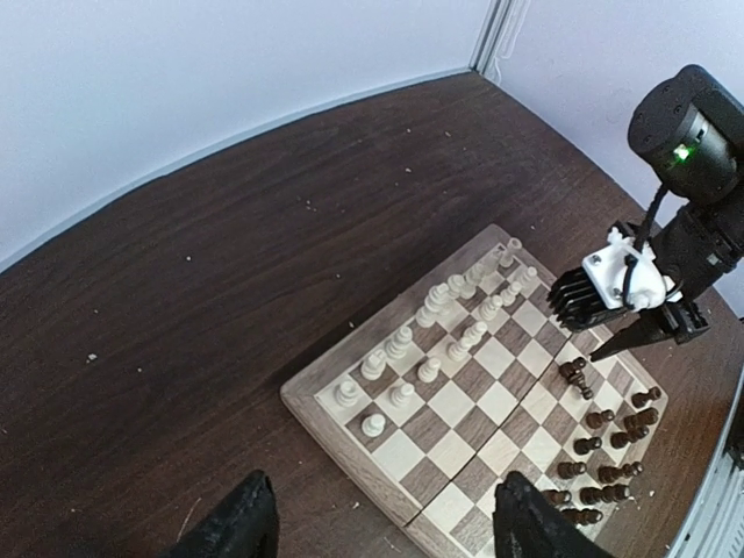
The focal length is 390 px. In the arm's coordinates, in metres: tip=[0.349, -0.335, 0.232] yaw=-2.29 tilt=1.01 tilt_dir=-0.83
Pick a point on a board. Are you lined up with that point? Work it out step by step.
Board: at (349, 463)
Where the gripper would land if it went straight down: (338, 508)
Error right in the image ≈ 0.005 m
Error up in the image ≈ 0.034 m
Image right, in the arm's axes = (cos(yaw), sin(yaw)) = (cos(-2.29), sin(-2.29)) = (-0.659, -0.752)
Image up, in the arm's axes = (-sin(yaw), cos(yaw)) = (0.752, -0.659)
Move = error right * image right + error up * image up = 0.005 * (-0.659, -0.752) + 0.034 * (0.752, -0.659) = (0.022, -0.026) m
Goal = tip + move = (0.349, -0.335) + (0.022, -0.026) = (0.371, -0.361) m
Length of the move = sqrt(0.022^2 + (-0.026)^2) = 0.034 m
Lined up (within 0.02 m)? 0.034 >= 0.02, so no
